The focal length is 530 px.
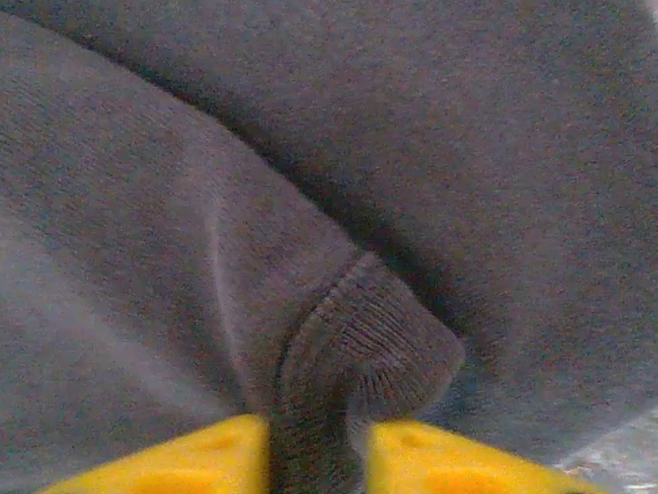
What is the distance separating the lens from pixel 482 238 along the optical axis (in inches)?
4.03

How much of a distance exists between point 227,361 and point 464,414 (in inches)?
1.87

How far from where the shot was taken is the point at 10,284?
0.354 feet

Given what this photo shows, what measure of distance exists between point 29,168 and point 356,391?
2.94 inches

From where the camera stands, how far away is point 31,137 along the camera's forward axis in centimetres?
10.0

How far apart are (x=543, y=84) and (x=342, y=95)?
0.04 m

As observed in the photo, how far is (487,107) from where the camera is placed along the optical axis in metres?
0.10

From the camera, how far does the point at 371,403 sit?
91mm

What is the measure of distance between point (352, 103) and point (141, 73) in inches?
1.82

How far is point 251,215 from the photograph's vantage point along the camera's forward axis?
3.75 inches

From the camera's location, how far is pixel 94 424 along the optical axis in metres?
0.11

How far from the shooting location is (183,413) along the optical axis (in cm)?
10.7

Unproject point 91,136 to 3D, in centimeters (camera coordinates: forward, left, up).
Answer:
(10.2, 4.6, 2.2)

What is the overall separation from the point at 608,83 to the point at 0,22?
0.12 meters

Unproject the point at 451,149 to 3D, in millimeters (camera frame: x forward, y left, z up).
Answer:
(102, -24, 19)

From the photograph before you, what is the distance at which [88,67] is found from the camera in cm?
10.3

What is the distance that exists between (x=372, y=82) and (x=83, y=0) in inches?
2.55

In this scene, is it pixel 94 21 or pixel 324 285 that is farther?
pixel 94 21

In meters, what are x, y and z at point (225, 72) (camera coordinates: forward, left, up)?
(0.108, 0.021, 0.036)
